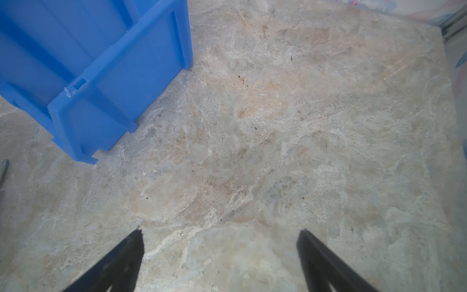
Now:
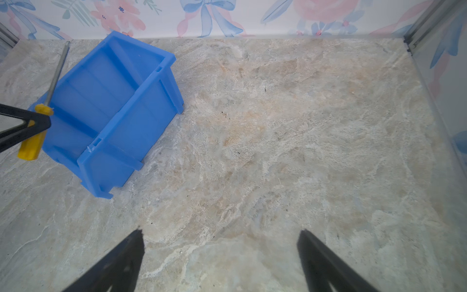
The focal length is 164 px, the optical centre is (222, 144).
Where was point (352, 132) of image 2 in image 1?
[378, 122]
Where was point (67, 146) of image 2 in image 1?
[29, 87]
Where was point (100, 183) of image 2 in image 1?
[81, 143]
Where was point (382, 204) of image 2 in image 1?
[397, 201]
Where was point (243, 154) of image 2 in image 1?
[261, 131]
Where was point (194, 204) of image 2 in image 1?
[200, 181]
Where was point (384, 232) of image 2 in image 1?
[396, 229]
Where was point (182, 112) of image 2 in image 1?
[189, 68]
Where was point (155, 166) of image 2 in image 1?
[153, 130]
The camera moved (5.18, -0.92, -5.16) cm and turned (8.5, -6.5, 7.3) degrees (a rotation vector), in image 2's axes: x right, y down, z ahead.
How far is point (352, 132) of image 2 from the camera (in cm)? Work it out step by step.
Match in image 1: (378, 122)
Lens distortion: small
With the camera's turn undone = (378, 122) rotated by (-8.5, 6.5, -7.3) degrees = (411, 122)
Disparity in x = 411 - 352 = 59 px
Pixels from centre = 411 - 222 = 189 px
Depth = (focal length · move right - pixels from centre · move ahead) / disparity = (164 · 5.18 - 189 · (-5.16)) / 59 = (849.52 - (-975.24)) / 59 = 1824.76 / 59 = 30.9 cm
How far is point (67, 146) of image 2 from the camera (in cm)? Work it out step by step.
Match in image 1: (29, 87)
Lens distortion: small
With the camera's turn undone = (29, 87) rotated by (-8.5, 6.5, -7.3) degrees = (69, 138)
Disparity in y = 138 - 146 = -8 px, too small to triangulate
Depth ≈ 31.5 cm
